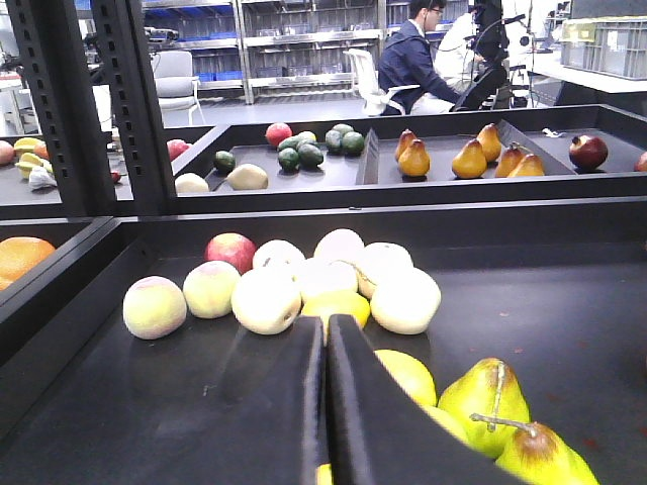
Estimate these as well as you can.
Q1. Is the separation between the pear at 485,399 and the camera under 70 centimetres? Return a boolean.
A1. true

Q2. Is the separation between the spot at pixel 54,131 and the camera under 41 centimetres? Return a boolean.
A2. false

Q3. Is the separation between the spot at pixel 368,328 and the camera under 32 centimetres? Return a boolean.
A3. false

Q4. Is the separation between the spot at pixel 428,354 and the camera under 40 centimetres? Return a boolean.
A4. false

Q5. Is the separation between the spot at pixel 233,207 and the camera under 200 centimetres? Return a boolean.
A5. true

